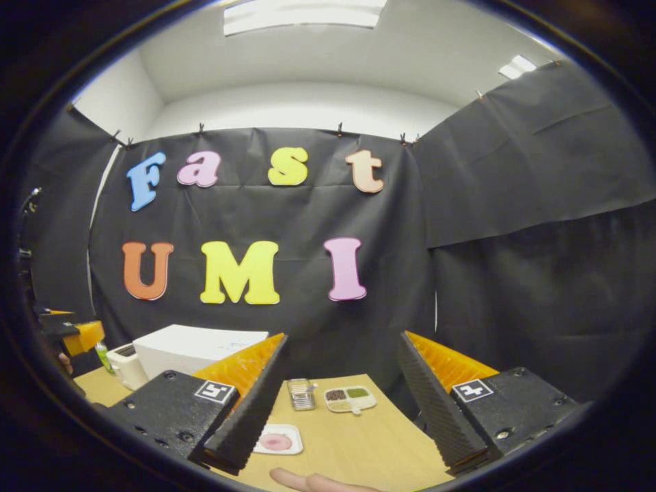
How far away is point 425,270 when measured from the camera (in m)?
1.029

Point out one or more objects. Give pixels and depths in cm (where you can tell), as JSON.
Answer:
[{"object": "microwave", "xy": [197, 349], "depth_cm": 48.8}, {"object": "small metal container", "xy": [301, 394], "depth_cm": 52.7}, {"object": "table", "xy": [368, 443]}]

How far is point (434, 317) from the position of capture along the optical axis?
0.991m

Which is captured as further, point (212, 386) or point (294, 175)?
point (294, 175)

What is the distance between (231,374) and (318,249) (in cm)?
89.0

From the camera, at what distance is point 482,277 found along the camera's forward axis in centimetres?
73.8

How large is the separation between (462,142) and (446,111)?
1455mm

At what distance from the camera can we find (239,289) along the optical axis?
34.21 inches

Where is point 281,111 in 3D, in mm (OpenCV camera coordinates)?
(-296, -953, 1120)

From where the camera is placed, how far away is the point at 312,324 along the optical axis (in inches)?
35.01

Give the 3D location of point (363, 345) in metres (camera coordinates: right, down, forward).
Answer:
(0.161, 0.524, 0.921)

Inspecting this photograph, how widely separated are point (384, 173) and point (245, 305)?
1.026 m

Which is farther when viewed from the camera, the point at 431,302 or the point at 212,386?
the point at 431,302

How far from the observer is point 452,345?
2.710 ft

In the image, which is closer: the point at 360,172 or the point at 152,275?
the point at 152,275

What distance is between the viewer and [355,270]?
969mm

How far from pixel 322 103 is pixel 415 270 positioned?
1378 millimetres

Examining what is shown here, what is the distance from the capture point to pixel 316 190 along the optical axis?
1.047 meters
